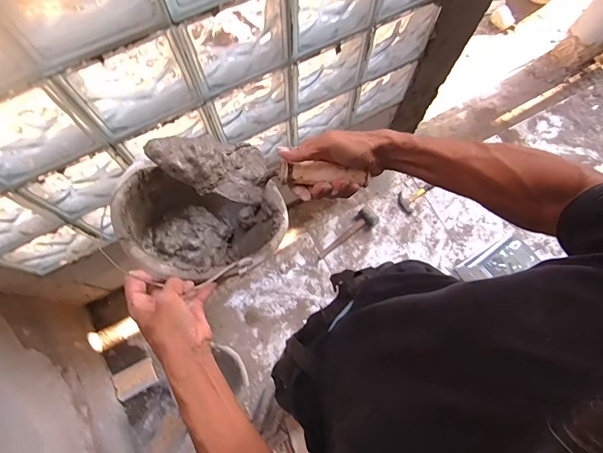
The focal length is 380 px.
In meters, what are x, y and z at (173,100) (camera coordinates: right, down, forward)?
(-0.235, -0.231, 0.690)

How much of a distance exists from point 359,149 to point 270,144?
2.040ft

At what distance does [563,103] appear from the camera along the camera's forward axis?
1663mm

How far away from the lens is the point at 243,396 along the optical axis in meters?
1.31

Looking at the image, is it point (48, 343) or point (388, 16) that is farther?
point (48, 343)

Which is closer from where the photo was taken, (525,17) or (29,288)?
(29,288)

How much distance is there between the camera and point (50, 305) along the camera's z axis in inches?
45.36

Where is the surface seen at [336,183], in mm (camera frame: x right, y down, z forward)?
(42, -52, 452)

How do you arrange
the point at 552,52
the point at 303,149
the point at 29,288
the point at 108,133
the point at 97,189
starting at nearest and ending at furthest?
the point at 303,149, the point at 108,133, the point at 97,189, the point at 29,288, the point at 552,52

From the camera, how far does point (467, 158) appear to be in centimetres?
41.8

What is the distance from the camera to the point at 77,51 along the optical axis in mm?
509

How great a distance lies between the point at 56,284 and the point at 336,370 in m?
1.07

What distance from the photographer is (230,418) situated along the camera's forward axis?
39.2 cm

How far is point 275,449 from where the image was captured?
1.28 meters

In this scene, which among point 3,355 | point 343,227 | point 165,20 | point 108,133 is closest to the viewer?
point 165,20

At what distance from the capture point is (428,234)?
151.8 centimetres

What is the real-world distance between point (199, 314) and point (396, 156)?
29.9 centimetres

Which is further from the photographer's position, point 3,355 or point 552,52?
point 552,52

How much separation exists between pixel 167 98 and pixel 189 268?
371mm

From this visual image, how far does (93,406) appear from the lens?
44.89 inches

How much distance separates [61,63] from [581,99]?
78.47 inches

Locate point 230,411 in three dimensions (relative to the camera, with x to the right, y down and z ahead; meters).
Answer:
(-0.075, 0.196, 0.397)

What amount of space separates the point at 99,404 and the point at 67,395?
0.539ft
